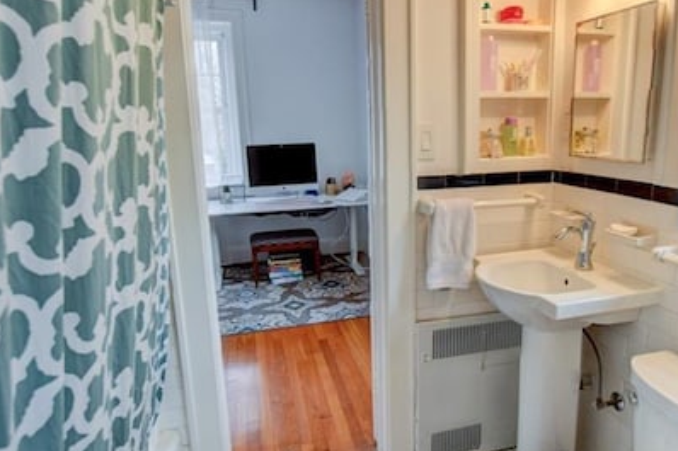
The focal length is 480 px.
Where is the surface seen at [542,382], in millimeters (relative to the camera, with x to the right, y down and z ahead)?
(691, 528, 1564)

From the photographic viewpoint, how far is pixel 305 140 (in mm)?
4480

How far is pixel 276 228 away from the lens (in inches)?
183

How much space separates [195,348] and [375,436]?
93cm

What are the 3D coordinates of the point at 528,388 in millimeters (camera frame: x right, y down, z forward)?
(658, 562, 1599)

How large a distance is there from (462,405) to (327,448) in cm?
63

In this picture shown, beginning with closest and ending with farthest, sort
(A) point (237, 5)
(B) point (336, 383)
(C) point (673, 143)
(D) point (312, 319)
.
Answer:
(C) point (673, 143)
(B) point (336, 383)
(D) point (312, 319)
(A) point (237, 5)

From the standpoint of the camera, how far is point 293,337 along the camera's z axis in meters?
3.17

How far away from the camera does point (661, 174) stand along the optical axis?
136cm

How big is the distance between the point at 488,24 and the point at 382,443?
169 centimetres

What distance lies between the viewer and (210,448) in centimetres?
181

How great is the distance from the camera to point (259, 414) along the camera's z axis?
2418 millimetres

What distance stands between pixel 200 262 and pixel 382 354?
76 centimetres

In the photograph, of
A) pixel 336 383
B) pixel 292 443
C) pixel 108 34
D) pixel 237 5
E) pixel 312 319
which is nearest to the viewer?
pixel 108 34

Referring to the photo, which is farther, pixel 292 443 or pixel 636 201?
pixel 292 443

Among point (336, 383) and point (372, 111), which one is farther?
point (336, 383)

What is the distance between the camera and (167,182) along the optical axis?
5.01 feet

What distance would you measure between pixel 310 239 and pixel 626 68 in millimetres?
2960

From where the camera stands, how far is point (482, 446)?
6.53 ft

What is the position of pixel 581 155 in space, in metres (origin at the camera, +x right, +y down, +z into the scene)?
(0.89, -0.25, 1.67)

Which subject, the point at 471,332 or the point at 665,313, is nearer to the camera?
the point at 665,313

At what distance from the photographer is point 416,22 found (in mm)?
1564

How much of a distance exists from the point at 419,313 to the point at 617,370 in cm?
73
